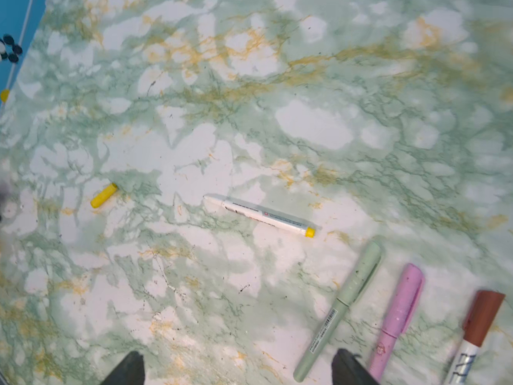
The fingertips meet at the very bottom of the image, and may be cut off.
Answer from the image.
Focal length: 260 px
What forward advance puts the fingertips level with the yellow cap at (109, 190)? 0.258 metres.
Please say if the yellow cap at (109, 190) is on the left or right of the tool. Left.
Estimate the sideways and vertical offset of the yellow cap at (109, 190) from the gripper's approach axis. Left by 0.164 metres, down by 0.034 metres.
